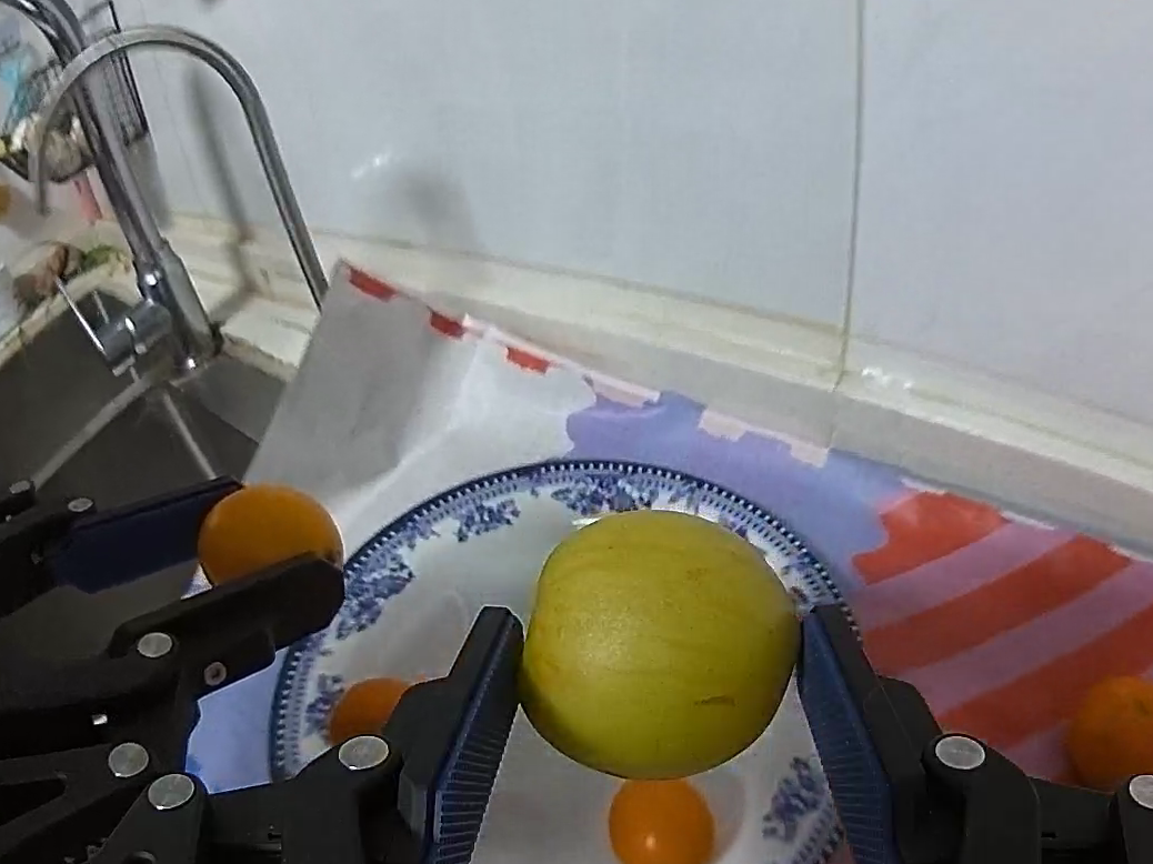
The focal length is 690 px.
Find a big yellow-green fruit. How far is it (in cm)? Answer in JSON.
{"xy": [660, 653], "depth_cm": 10.0}
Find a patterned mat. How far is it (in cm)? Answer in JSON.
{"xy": [1040, 549], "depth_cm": 25.2}
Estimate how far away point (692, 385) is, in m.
0.323
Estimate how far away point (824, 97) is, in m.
0.217
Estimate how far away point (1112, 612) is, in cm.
22.8
